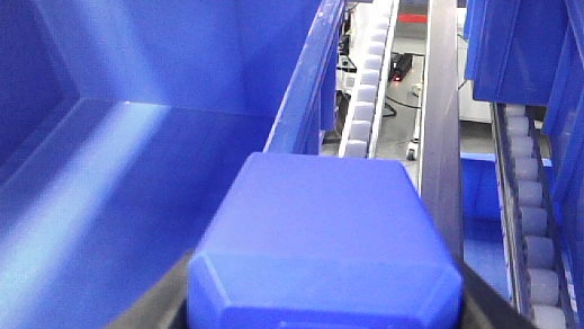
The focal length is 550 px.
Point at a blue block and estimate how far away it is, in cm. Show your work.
Pixel: (325, 281)
Endpoints: (189, 298), (459, 298)
Size in pixels = 459 - 189 = 270 px
Physical size ≈ 4.3 cm
Depth = focal length × physical size / size in pixels = 550 × 4.3 / 270 = 8.8 cm
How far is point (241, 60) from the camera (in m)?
0.574
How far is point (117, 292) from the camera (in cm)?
43.3
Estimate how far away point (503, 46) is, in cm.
57.0
